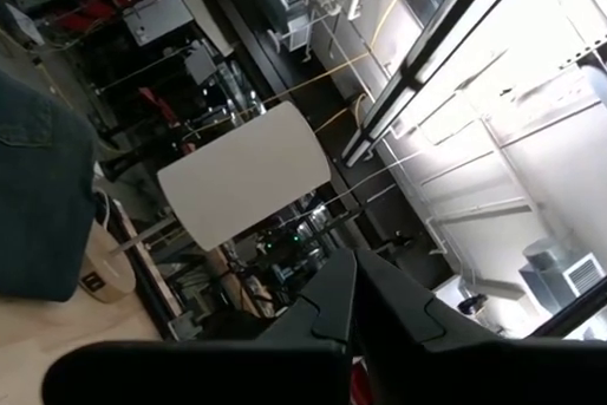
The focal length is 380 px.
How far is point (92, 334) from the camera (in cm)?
53.9
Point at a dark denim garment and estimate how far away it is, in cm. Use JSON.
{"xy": [12, 141], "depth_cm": 38.2}
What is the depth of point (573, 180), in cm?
268.6
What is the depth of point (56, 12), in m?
3.49
